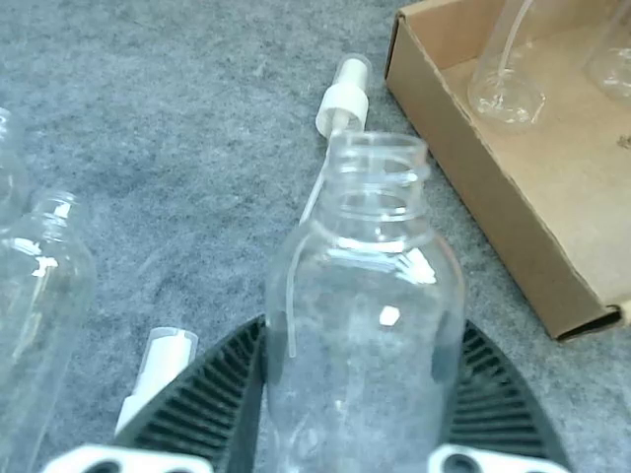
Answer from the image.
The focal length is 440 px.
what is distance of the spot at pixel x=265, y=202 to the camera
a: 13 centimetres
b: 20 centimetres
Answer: b
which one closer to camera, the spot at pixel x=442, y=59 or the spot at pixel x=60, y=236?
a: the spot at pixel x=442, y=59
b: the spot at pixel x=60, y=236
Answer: b
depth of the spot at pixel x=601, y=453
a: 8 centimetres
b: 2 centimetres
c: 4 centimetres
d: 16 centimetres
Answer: d
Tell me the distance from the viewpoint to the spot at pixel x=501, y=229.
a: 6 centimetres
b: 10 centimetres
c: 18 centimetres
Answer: c
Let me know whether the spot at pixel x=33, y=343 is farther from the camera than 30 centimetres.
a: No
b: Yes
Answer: a
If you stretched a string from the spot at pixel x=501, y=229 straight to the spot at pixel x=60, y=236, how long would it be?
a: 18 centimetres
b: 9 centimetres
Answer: a
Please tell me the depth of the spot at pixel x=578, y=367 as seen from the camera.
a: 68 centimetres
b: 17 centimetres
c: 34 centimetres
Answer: b
